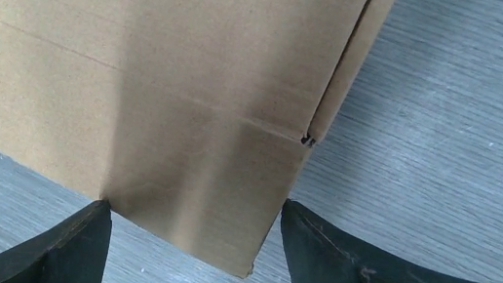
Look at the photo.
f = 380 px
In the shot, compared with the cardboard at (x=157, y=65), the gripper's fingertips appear lower.
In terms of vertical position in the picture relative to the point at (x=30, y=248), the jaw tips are further up.
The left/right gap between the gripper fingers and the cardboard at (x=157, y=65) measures 1.0 centimeters to the left.
